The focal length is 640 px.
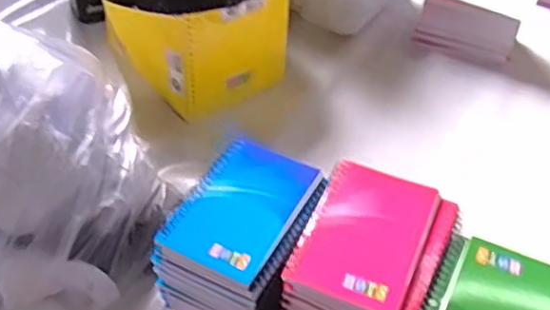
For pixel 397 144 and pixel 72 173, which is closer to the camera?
pixel 72 173

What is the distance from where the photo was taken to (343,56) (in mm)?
888

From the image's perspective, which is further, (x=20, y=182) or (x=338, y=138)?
(x=338, y=138)

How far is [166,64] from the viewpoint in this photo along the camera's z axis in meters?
0.730

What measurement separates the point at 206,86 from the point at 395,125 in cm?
23.8

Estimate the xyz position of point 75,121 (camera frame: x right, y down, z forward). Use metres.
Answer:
(-0.178, -0.030, 0.559)

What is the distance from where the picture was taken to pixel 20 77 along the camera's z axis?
0.524 metres

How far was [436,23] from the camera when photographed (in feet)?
2.903

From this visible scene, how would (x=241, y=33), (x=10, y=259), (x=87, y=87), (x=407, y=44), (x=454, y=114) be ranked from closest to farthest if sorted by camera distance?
(x=10, y=259) → (x=87, y=87) → (x=241, y=33) → (x=454, y=114) → (x=407, y=44)

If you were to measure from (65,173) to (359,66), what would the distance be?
0.469m

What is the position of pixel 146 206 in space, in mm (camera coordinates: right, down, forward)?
(-128, 51, 628)

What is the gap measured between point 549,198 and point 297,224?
1.263 ft

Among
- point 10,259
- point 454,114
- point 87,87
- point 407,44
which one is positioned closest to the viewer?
point 10,259

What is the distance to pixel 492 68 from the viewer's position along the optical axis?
86.8 centimetres

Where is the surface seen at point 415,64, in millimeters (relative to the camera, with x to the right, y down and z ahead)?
(191, -124, 881)

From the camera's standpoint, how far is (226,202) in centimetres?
50.5

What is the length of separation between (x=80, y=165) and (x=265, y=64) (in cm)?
30.9

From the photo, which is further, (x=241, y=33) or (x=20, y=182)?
(x=241, y=33)

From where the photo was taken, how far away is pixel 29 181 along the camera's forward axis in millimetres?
526

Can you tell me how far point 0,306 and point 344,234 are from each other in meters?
0.280

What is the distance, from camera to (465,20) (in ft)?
2.876

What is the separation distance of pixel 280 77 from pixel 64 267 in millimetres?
406

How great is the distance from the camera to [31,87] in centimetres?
52.8
